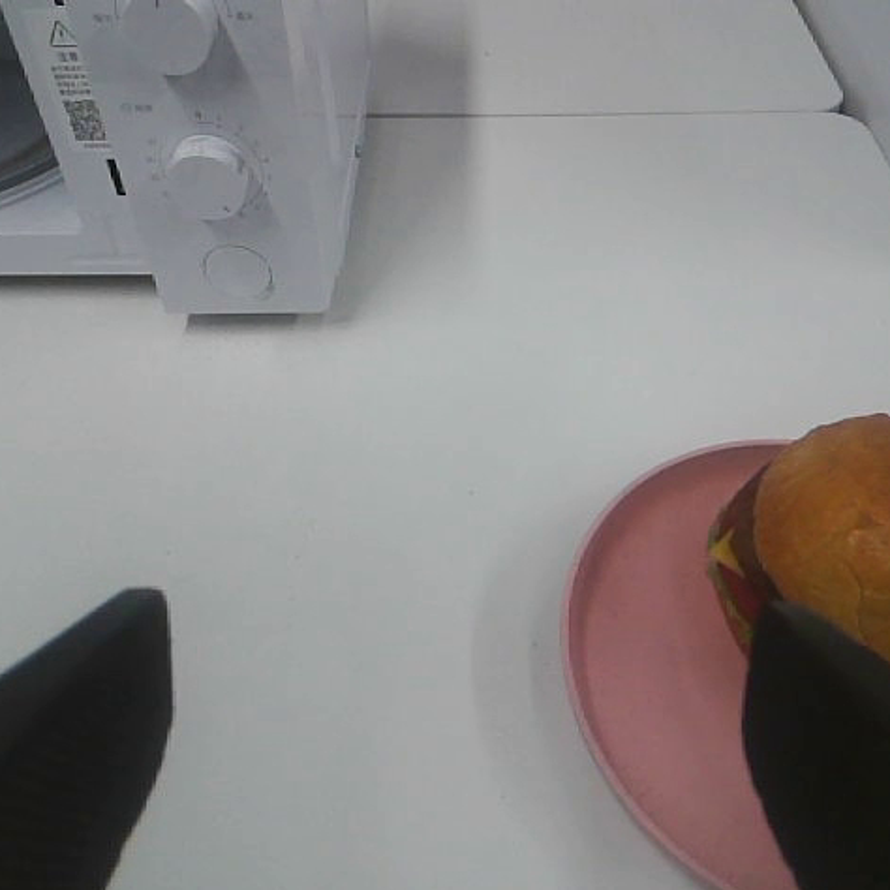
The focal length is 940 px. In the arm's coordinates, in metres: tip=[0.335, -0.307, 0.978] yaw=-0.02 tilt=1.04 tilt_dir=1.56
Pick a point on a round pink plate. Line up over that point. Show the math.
Round pink plate: pixel (646, 658)
Where the gripper would land: below the image
Gap right in the image ~ 0.075 m
Gap up in the image ~ 0.109 m
Image right, in the arm's axes = (cos(yaw), sin(yaw)) = (cos(-0.02), sin(-0.02)) = (1.000, -0.020)
Image up, in the arm's axes = (-sin(yaw), cos(yaw)) = (0.020, 1.000)
Move = gap right * image right + gap up * image up = 0.075 * (1.000, -0.020) + 0.109 * (0.020, 1.000) = (0.077, 0.107) m
Target = tip + move = (0.335, -0.307) + (0.077, 0.107) = (0.412, -0.200) m
Length of the move = sqrt(0.077**2 + 0.107**2) = 0.132 m
Lined up to begin with (within 0.02 m)? 0.132 >= 0.02, so no
